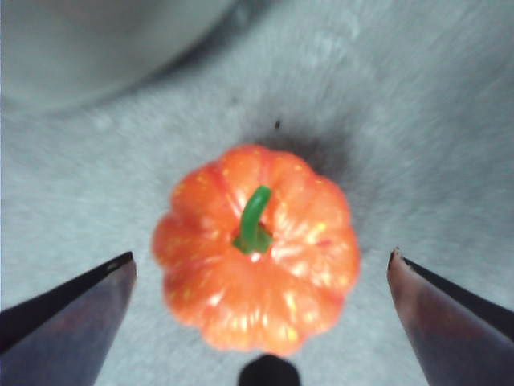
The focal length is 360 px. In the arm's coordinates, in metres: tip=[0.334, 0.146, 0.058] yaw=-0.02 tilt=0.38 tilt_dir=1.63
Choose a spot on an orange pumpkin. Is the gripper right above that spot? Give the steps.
Orange pumpkin: pixel (255, 249)
Spot straight below the gripper: (263, 261)
Gap right in the image ≈ -0.002 m
Gap up in the image ≈ 0.005 m
Image right, in the arm's axes = (cos(yaw), sin(yaw)) = (cos(-0.02), sin(-0.02)) = (1.000, -0.020)
Image up, in the arm's axes = (-sin(yaw), cos(yaw)) = (0.020, 1.000)
Move = gap right · image right + gap up · image up = -0.002 · (1.000, -0.020) + 0.005 · (0.020, 1.000) = (-0.002, 0.005) m
New position = tip + move = (0.334, 0.146) + (-0.002, 0.005) = (0.332, 0.151) m
Distance to move = √((-0.002)² + 0.005²) = 0.005 m
Lined up (within 0.02 m)? 0.005 < 0.02, so yes
